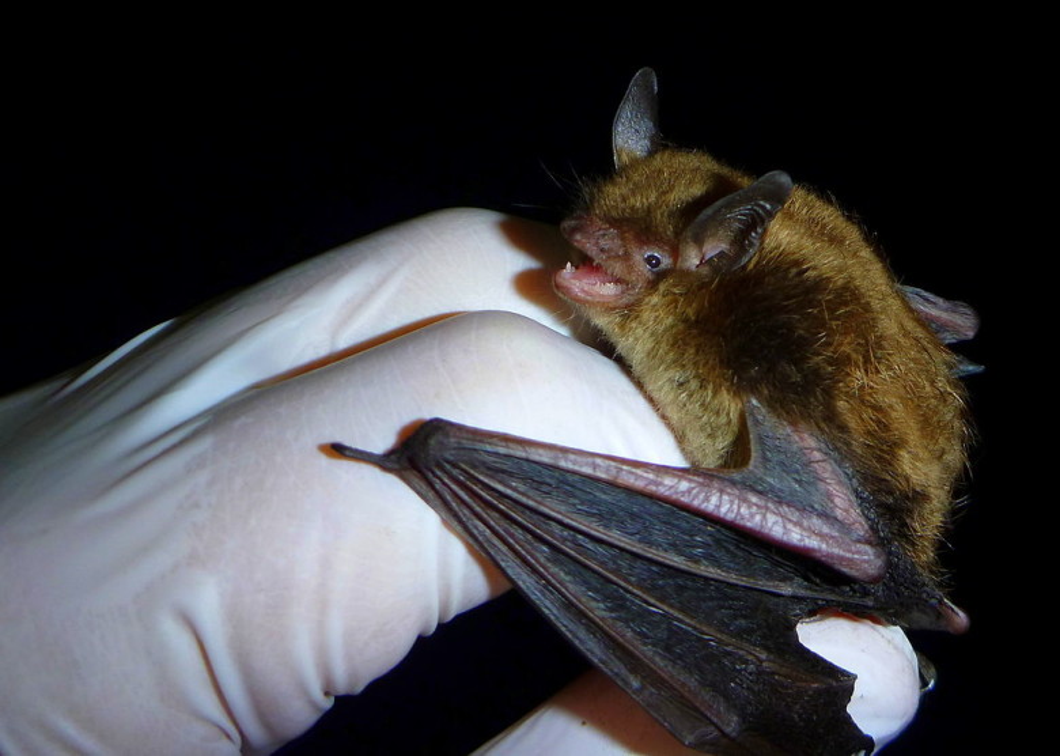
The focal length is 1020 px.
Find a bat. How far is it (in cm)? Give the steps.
Position in the image: (756, 439)
Edges: (652, 75), (718, 749)
Size in pixels = √((718 - 652)² + (749 - 75)²) = 677 px
True size ≈ 5.3 cm
Depth = focal length · true size / size in pixels = 1020 · 5.3 / 677 = 8.0 cm
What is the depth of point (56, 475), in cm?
8.5
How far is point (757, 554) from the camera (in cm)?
8.0
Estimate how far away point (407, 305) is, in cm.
9.7
